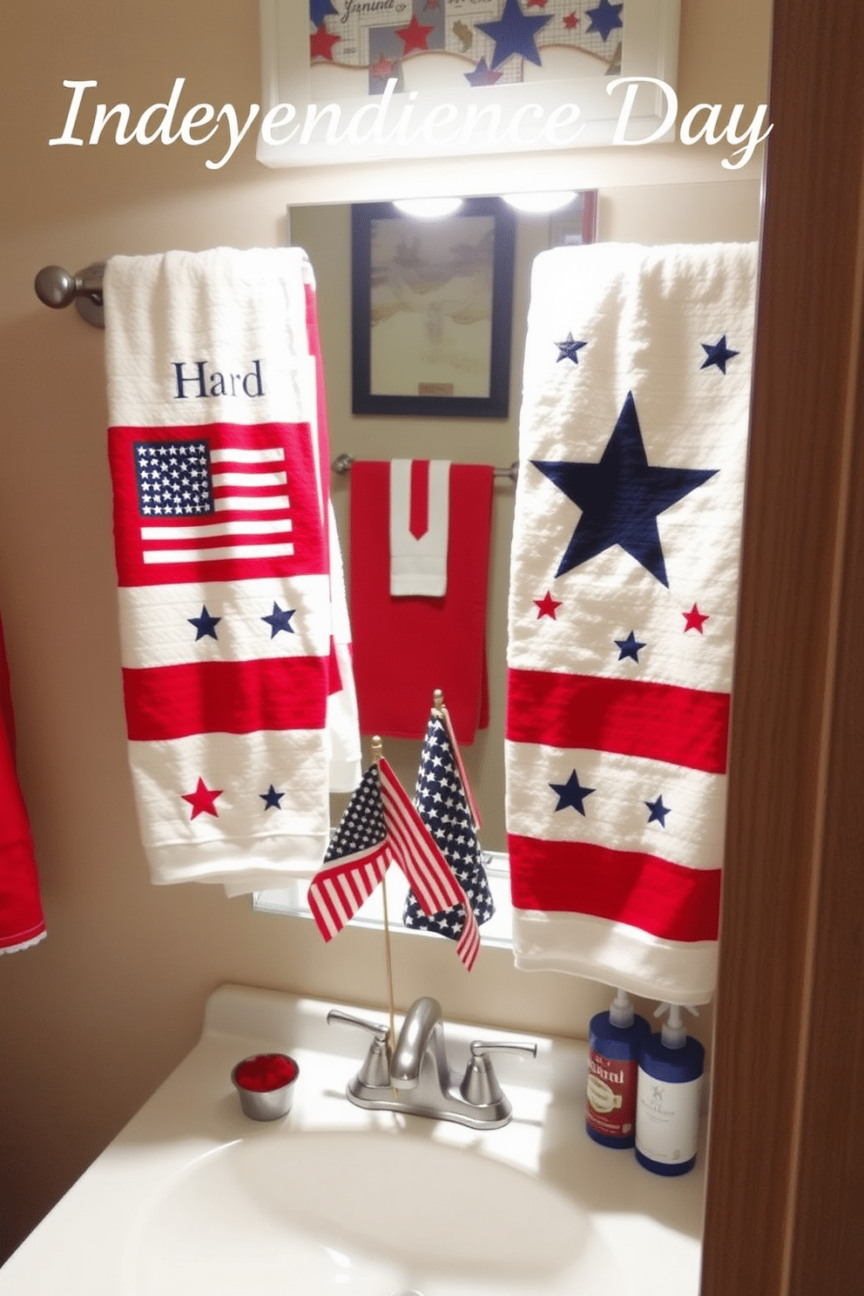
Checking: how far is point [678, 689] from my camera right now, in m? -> The depth is 1.164m.
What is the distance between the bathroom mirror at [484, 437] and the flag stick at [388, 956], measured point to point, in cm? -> Best guess: 48.7cm.
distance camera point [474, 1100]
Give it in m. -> I'd say 1.312m.
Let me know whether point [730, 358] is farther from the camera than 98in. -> no
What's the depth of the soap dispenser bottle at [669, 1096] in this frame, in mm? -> Estimated at 1233mm.
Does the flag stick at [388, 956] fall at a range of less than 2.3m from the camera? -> yes
